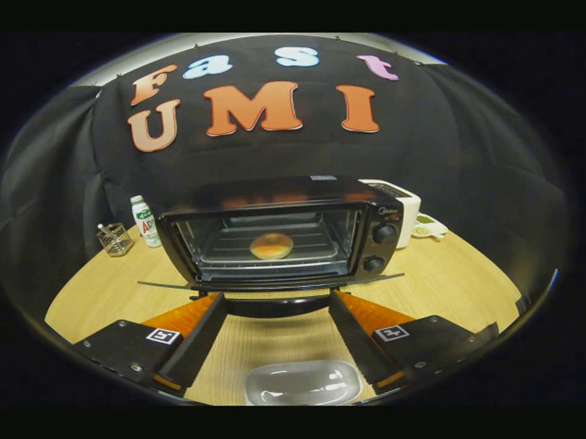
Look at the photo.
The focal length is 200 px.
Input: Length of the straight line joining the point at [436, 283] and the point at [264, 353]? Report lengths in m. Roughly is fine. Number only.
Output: 0.36
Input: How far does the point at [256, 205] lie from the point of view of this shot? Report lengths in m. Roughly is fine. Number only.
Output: 0.26
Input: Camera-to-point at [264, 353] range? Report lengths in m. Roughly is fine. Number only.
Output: 0.21
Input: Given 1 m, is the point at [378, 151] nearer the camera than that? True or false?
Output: True
